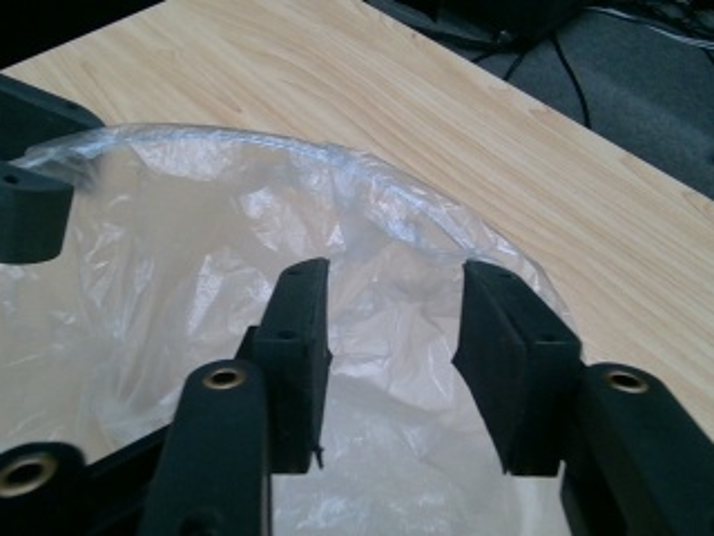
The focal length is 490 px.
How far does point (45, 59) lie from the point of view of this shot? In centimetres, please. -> About 40.0 cm.
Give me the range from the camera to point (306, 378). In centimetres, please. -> Approximately 7.3 cm.
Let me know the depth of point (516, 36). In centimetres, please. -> Depth: 143.8 cm.
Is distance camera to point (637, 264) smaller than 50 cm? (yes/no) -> Yes.
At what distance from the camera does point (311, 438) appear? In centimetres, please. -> I'd estimate 7.6 cm.
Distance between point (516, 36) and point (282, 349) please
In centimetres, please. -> It's about 160.9 cm.
